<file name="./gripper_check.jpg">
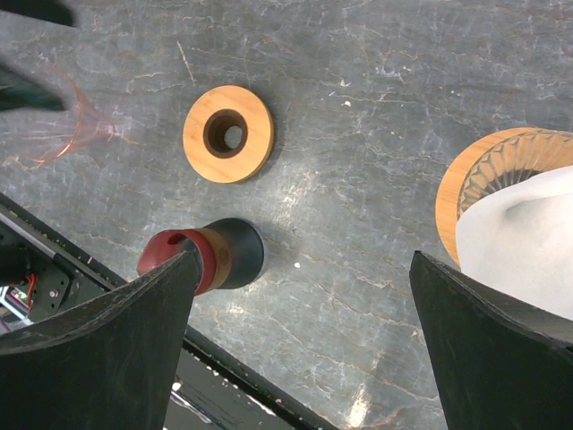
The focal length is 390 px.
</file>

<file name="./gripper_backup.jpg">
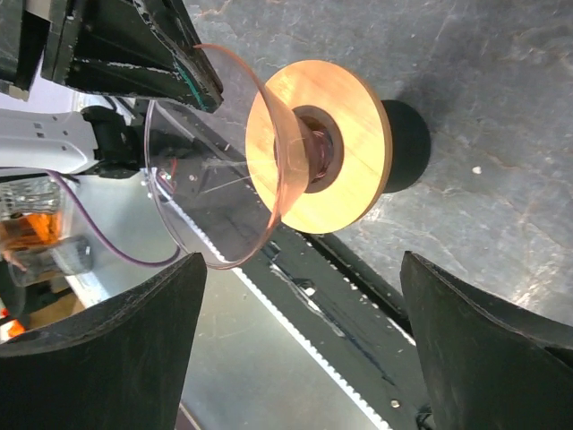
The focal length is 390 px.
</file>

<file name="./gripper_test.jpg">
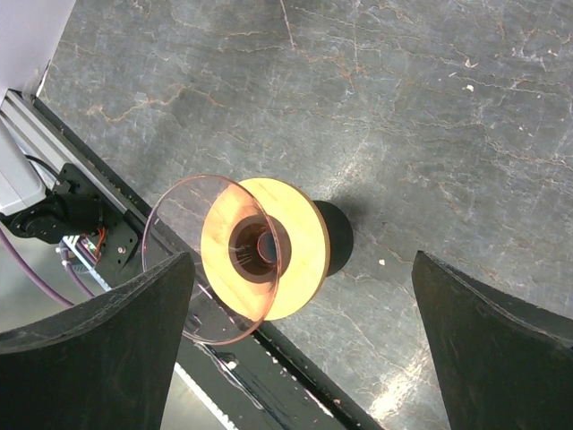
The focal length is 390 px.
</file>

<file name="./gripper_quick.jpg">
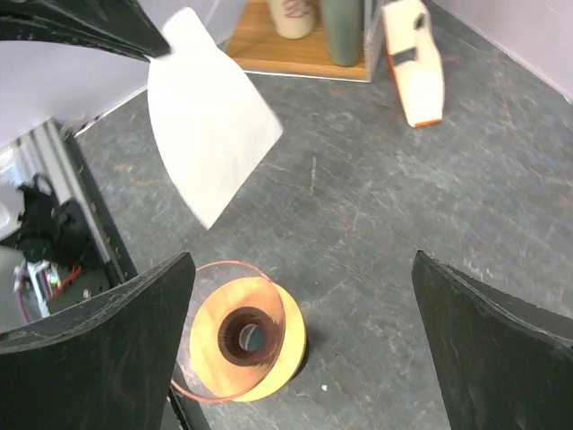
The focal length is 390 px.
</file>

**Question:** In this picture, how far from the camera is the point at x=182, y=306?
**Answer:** About 0.139 m

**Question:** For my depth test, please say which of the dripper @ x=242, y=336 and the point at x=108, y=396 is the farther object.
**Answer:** The dripper @ x=242, y=336

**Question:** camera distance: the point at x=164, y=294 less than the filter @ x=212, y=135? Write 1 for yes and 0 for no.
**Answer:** 1

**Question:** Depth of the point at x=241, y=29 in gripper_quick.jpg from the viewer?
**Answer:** About 0.770 m

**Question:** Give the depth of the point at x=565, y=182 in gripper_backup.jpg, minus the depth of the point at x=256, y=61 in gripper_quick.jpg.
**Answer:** -0.433 m

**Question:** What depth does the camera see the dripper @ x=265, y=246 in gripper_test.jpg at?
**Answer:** About 0.348 m

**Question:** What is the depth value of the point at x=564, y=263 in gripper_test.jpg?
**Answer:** About 0.349 m

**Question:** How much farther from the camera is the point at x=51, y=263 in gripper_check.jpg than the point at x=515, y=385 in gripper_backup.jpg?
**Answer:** 0.536 m

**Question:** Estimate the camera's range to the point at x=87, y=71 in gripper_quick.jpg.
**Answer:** About 0.763 m

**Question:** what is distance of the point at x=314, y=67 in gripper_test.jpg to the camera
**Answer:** About 0.459 m

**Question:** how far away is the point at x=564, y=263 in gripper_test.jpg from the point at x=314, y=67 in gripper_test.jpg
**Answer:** About 0.338 m

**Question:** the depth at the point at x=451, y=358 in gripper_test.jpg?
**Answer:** About 0.109 m

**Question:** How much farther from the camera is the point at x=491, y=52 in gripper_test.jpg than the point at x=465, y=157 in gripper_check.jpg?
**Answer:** 0.094 m

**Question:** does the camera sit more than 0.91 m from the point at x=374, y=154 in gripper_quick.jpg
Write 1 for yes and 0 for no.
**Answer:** 0

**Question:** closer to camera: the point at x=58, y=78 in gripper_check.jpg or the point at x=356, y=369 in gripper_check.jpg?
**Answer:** The point at x=356, y=369 in gripper_check.jpg

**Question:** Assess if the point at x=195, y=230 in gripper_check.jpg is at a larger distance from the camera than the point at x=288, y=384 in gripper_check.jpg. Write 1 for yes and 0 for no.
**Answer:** 0

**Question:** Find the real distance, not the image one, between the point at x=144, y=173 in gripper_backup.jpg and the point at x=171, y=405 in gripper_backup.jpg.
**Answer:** About 0.608 m

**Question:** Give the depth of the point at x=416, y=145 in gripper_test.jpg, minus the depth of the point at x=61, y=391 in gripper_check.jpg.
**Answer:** 0.337 m

